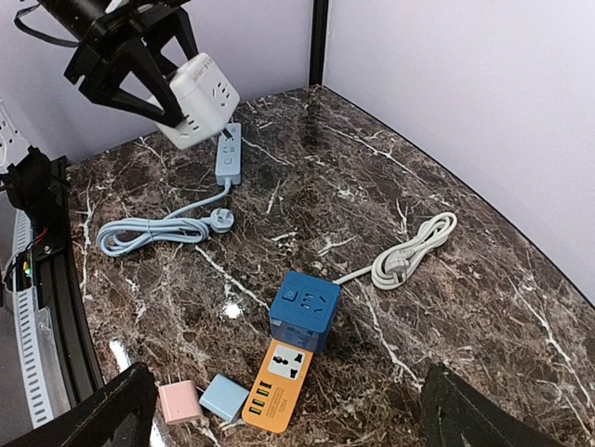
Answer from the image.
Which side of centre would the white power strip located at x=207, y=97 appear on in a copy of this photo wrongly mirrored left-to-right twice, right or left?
left

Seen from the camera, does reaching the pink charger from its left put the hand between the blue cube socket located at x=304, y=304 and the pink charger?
no

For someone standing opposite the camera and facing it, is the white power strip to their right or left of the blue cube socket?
right

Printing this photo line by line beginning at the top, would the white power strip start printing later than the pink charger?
no

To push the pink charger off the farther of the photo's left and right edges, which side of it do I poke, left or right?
left

